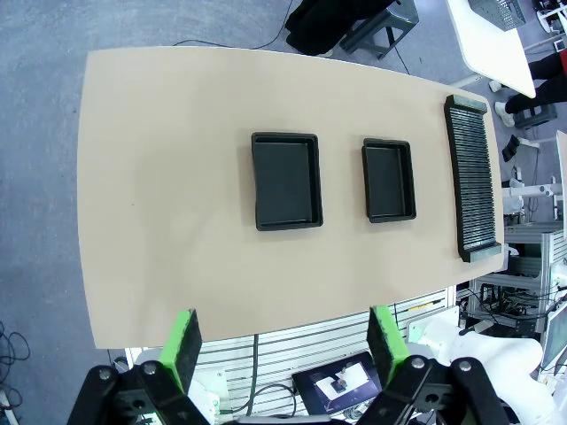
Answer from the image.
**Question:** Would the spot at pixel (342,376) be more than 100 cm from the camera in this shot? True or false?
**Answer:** false

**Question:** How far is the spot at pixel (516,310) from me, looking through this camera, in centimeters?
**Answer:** 188.9

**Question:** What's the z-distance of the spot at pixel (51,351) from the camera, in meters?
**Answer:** 1.150

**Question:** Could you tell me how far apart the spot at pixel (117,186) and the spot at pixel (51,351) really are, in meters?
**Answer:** 1.245

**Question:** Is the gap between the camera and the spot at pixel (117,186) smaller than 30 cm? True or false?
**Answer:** false

